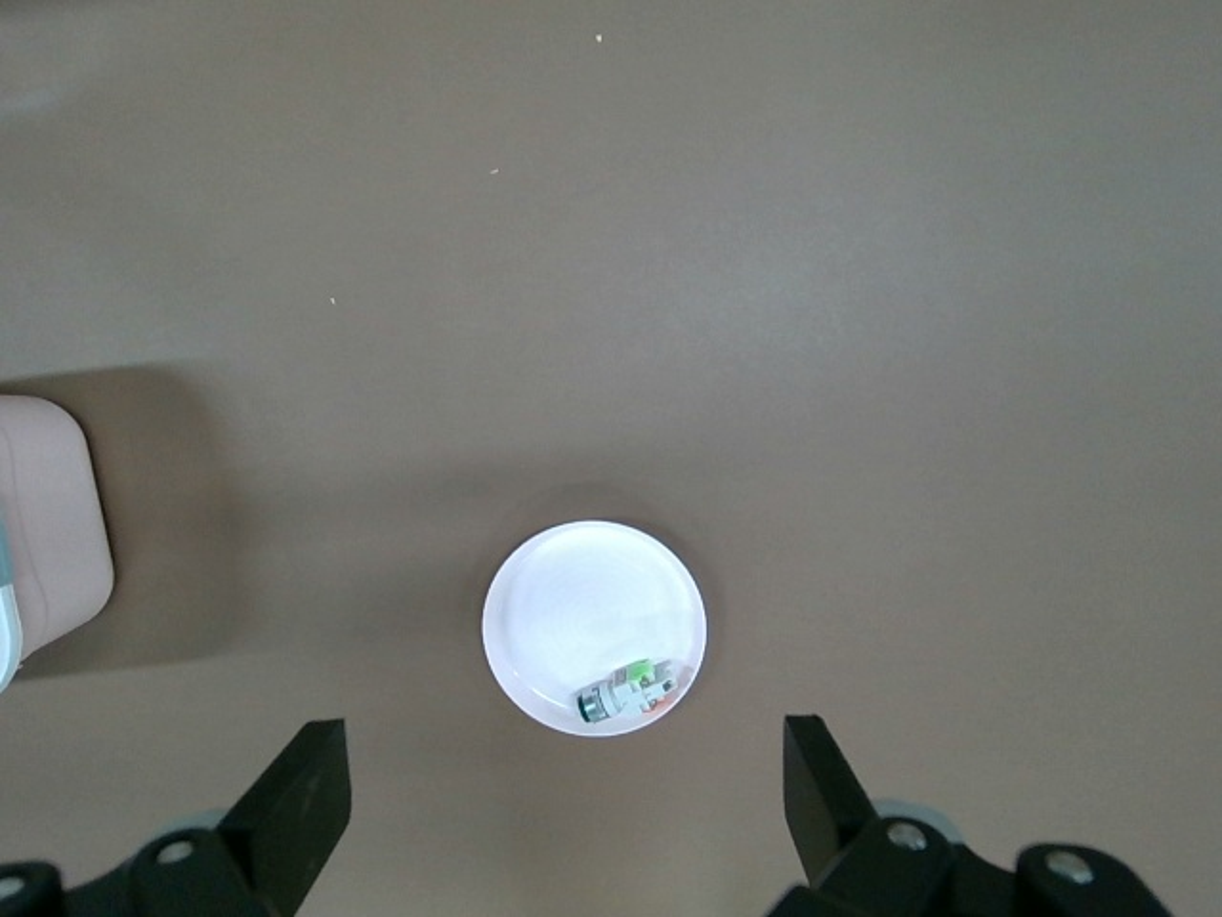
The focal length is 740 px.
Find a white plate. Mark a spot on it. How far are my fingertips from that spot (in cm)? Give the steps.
Where the fingertips would meet: pixel (567, 730), depth ≈ 16.4 cm
White plate: pixel (573, 612), depth ≈ 61.1 cm
Ahead = object depth − fingertip depth = 61.1 − 16.4 = 44.7 cm
Right of the fingertips ≈ -2.4 cm
Down from the fingertips ≈ 6.5 cm
Total distance = √(ahead² + right² + down²) = √(44.7² + (-2.4)² + 6.5²) = 45.2 cm
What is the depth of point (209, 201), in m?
0.59
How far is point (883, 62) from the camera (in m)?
0.56
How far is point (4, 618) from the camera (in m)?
0.48
